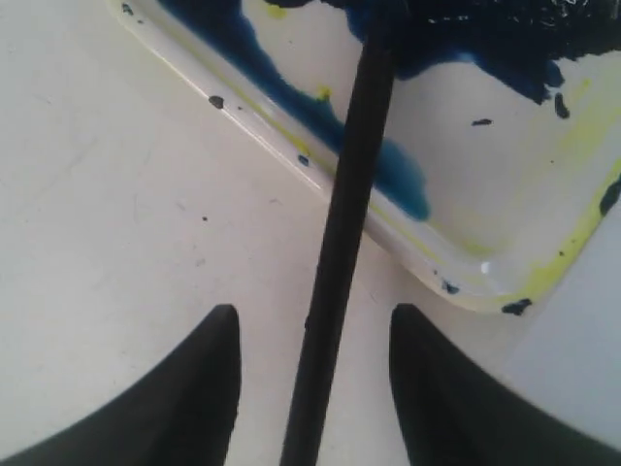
lateral delta fingertips to the tray near (499,170)
A) right 69 millimeters
B) left 69 millimeters
Answer: A
Tell me how far into the scene the tray near (499,170) sits, measured from the camera.
A) 256 millimeters
B) 123 millimeters
C) 178 millimeters
Answer: C
